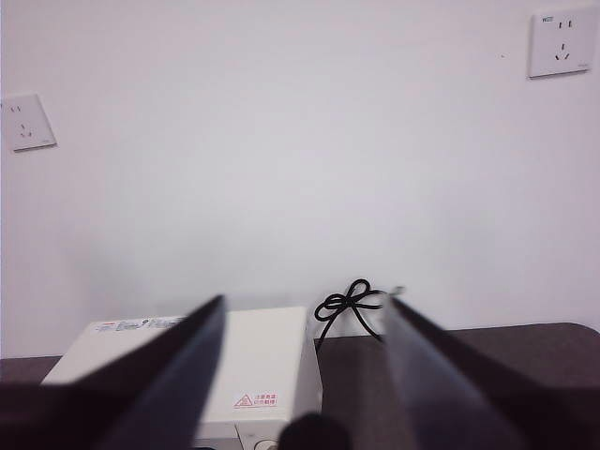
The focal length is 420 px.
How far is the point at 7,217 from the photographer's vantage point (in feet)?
2.73

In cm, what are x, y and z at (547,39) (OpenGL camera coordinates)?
(35.5, 27.3, -62.8)

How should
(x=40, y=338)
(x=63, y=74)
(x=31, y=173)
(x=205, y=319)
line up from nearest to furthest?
(x=205, y=319)
(x=63, y=74)
(x=31, y=173)
(x=40, y=338)

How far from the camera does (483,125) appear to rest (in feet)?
2.26

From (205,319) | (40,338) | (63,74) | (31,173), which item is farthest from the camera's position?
(40,338)

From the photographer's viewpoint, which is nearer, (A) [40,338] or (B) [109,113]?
(B) [109,113]

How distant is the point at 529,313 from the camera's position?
82.7 centimetres

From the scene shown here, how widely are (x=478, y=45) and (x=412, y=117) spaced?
13.8cm

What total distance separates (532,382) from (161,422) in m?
0.07

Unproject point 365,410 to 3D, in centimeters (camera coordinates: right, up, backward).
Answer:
(9.7, -31.2, -70.9)

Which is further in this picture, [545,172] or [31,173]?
[31,173]

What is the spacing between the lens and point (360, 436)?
2.188ft

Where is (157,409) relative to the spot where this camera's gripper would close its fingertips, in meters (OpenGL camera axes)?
(-0.029, -0.010, 0.051)

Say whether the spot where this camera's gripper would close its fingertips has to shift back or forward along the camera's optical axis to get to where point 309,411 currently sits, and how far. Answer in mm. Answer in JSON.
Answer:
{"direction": "forward", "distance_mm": 455}

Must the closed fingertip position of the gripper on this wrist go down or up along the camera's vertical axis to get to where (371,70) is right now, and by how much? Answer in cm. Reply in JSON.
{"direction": "up", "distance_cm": 26.7}

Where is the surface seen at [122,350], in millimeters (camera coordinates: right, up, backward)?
(-272, -187, -626)

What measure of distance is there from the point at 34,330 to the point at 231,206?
0.56 m

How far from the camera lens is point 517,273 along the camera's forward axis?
0.79 metres

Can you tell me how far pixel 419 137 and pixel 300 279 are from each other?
0.35 meters

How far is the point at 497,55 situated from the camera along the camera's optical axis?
2.114 feet

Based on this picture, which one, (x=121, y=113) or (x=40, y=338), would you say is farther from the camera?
(x=40, y=338)

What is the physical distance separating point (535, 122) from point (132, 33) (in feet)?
2.15

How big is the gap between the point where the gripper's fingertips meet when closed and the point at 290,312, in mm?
522

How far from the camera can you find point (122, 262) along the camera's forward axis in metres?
0.85

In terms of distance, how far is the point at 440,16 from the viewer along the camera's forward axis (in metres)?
0.63

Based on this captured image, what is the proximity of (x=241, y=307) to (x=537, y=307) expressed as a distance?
583mm

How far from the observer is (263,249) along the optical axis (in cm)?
81.5
